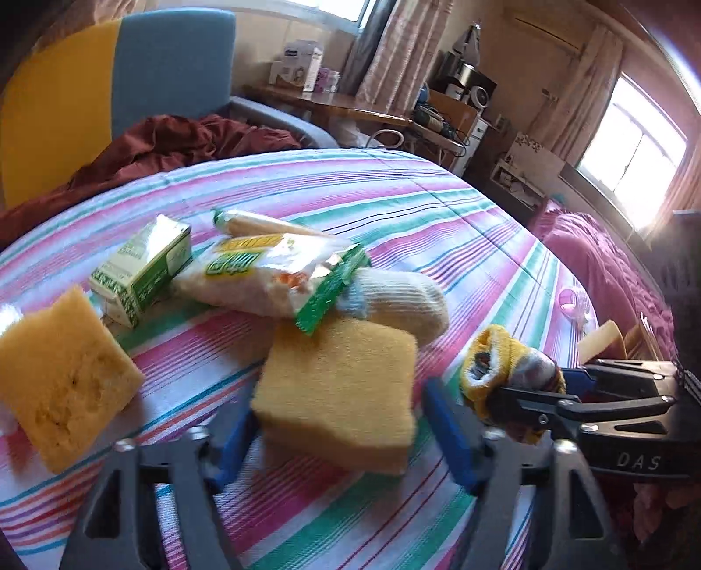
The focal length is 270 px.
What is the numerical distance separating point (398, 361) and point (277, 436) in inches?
2.22

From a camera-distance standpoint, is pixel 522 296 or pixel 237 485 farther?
pixel 522 296

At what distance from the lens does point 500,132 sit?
1.849 meters

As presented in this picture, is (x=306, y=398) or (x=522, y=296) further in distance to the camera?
(x=522, y=296)

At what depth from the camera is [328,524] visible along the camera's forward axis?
8.8 centimetres

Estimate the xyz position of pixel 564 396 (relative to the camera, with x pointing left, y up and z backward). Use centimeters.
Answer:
(-10.7, -4.4, -9.3)

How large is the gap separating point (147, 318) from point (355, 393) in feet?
0.413

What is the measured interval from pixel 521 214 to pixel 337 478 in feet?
8.778

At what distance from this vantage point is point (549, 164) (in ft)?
5.608

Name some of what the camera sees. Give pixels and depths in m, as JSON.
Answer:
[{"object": "sponge", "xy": [337, 395], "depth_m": 0.091}, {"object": "yellow sock", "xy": [499, 368], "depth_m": 0.124}]

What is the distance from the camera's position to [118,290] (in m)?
0.101

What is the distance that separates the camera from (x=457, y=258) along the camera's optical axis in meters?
0.261

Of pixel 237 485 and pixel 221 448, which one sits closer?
pixel 221 448

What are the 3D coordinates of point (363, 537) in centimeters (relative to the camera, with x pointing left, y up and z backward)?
(-0.8, -10.1, -8.6)

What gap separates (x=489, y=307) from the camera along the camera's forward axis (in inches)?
8.71

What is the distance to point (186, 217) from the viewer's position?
190mm

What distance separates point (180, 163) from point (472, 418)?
481 millimetres

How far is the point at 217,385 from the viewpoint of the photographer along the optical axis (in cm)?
11.7
